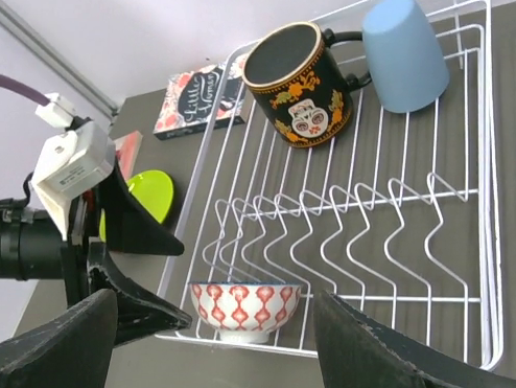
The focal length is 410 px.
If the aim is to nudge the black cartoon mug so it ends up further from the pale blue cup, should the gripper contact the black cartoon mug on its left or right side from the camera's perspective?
right
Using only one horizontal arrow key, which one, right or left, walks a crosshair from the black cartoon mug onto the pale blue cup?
right
